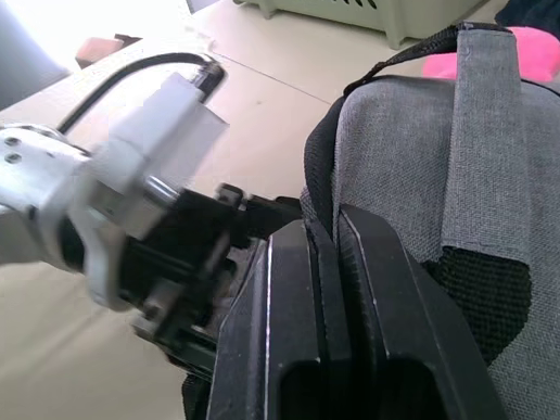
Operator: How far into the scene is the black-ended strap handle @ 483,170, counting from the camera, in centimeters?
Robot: 10.1 cm.
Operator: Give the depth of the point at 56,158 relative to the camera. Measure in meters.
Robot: 0.195 m.
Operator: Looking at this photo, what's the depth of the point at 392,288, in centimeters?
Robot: 6.5 cm.
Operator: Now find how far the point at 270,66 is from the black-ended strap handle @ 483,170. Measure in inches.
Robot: 16.0 in.
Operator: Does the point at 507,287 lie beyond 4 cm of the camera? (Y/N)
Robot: Y.
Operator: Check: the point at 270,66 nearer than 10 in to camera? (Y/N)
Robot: N.
